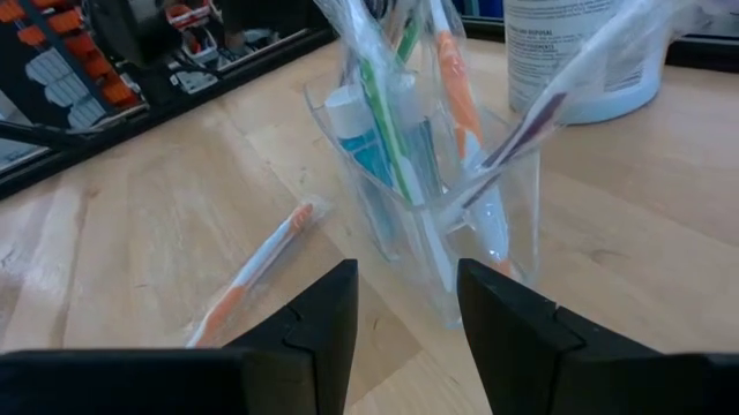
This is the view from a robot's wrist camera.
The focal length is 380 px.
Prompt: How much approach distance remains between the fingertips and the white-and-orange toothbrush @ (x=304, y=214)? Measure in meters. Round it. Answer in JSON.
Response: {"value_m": 0.16}

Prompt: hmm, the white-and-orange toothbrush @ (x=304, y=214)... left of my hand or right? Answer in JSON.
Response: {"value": "left"}

